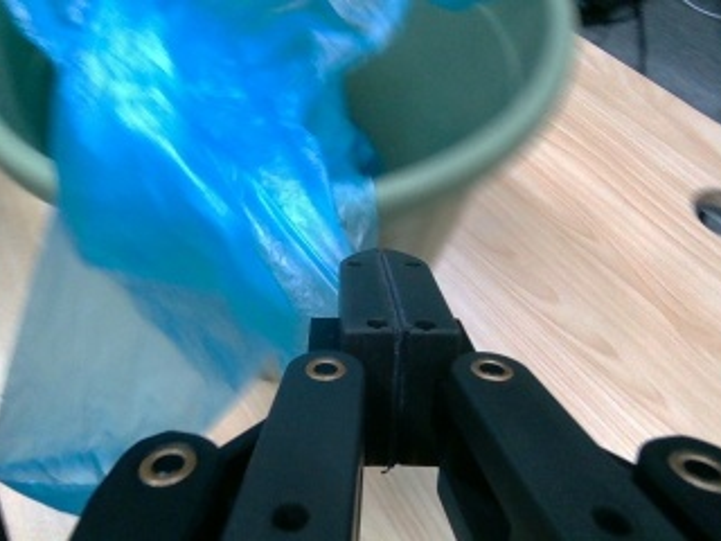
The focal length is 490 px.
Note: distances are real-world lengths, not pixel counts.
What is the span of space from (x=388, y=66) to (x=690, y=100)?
149.6cm

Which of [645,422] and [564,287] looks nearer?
[645,422]

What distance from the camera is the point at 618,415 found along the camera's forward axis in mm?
303

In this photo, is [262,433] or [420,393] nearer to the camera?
[262,433]

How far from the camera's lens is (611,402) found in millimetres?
307

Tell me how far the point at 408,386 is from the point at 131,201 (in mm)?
83

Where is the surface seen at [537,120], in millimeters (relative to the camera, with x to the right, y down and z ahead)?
(52, -44, 148)

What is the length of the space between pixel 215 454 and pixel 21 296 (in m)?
0.340

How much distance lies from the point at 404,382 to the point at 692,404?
306 mm

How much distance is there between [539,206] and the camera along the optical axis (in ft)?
1.266

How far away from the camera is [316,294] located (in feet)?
0.379

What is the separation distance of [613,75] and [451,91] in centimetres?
31.0

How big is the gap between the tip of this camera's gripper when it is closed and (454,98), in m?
0.170

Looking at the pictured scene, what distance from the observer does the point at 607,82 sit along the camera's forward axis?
46.9 cm

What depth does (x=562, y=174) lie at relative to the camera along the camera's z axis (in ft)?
1.325

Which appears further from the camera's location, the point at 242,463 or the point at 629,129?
the point at 629,129

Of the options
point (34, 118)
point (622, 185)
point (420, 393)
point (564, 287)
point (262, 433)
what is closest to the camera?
point (262, 433)

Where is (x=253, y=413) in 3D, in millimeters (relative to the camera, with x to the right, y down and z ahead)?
(-64, 85, 289)

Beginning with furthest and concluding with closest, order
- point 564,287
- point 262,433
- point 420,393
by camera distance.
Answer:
1. point 564,287
2. point 420,393
3. point 262,433

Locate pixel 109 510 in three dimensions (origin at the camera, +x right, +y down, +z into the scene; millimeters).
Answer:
(-26, 25, 50)

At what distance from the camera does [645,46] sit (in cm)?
154.1

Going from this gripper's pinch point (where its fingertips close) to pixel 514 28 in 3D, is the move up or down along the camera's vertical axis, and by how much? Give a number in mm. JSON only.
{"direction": "up", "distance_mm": 105}

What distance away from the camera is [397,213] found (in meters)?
0.132

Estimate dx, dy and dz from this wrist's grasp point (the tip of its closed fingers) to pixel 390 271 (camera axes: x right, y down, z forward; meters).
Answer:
(0.004, -0.006, -0.009)

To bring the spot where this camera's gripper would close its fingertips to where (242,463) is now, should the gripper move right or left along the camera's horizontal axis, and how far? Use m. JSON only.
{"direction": "left", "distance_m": 0.018}

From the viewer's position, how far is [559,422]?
0.204 feet

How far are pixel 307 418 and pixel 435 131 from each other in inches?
9.04
